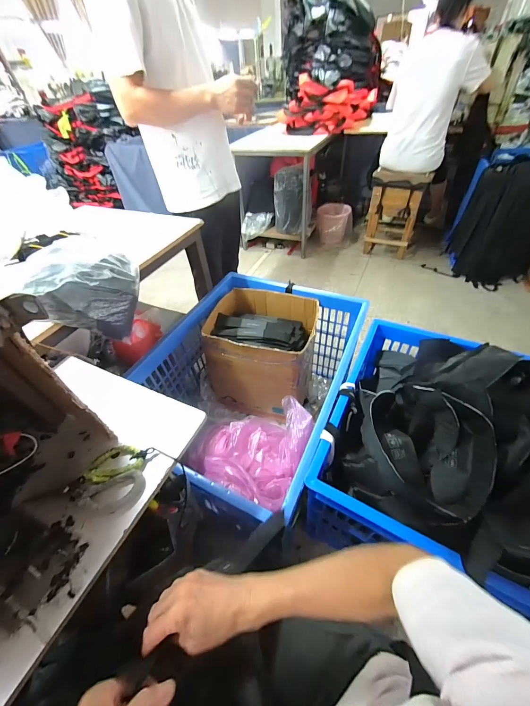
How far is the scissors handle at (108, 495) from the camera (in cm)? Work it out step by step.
Edges: (78, 506), (146, 481)
Actual span ~ 11.6 cm
Span in the image = sqrt((146 - 78)**2 + (506 - 481)**2) = 72 px
Focal length ~ 280 px
Distance from the camera = focal length * actual span / span in the image = 280 * 11.6 / 72 = 45.1 cm
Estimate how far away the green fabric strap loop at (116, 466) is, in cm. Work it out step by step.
Edges: (83, 474), (146, 454)
Actual span ~ 11.5 cm
Span in the image = sqrt((146 - 83)**2 + (474 - 454)**2) = 66 px
Distance from the camera = focal length * actual span / span in the image = 280 * 11.5 / 66 = 48.8 cm
